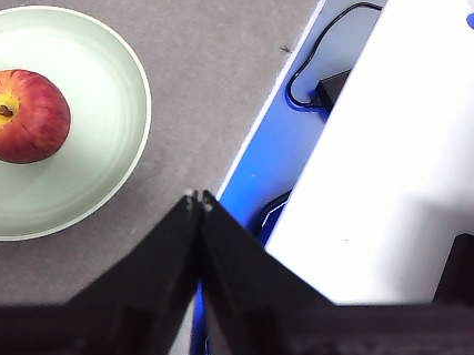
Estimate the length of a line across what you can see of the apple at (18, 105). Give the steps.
Real size ≈ 7.1 cm
Opposite edges: (18, 70), (18, 163)
Apparent size = 163 − 70 = 93 px
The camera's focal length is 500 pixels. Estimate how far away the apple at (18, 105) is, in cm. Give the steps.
Depth = focal length × real size ÷ apparent size = 500 × 7.1 ÷ 93 = 38.2 cm
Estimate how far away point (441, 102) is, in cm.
43.3
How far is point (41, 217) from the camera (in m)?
0.38
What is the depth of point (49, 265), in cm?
38.4
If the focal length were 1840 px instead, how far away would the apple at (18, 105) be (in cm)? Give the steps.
Depth = focal length × real size ÷ apparent size = 1840 × 7.1 ÷ 93 = 140.5 cm
